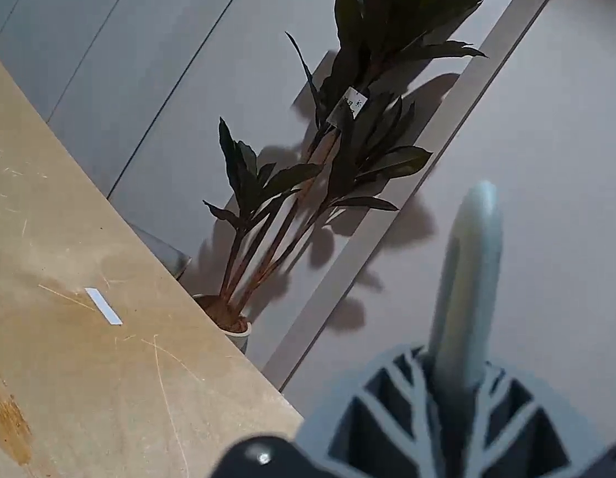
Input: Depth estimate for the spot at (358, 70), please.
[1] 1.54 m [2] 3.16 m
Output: 1
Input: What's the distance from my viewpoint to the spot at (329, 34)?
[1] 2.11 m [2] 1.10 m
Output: 1
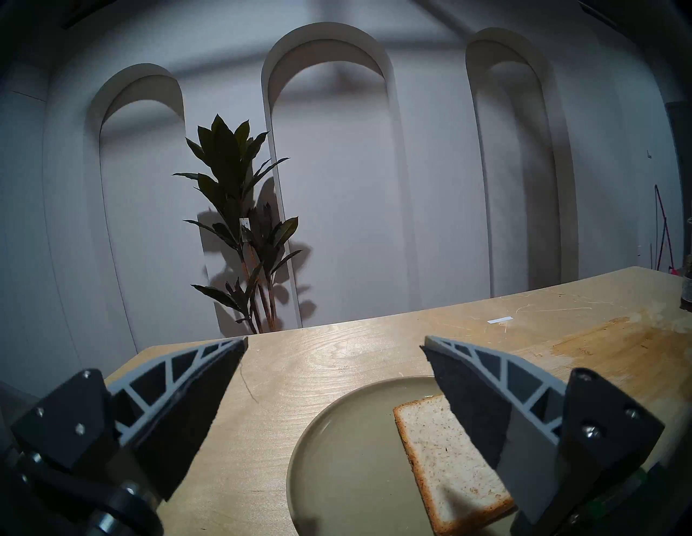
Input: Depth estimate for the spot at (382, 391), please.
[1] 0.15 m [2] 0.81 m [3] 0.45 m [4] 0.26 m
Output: 4
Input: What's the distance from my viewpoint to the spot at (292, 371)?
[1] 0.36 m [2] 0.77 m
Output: 1
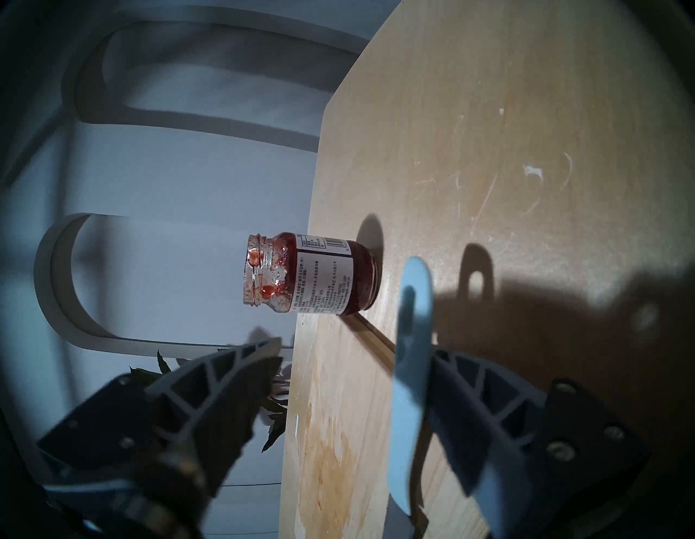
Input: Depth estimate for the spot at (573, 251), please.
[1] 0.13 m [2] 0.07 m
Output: 2
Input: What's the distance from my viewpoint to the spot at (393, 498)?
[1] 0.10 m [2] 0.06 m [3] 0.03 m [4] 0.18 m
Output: 1
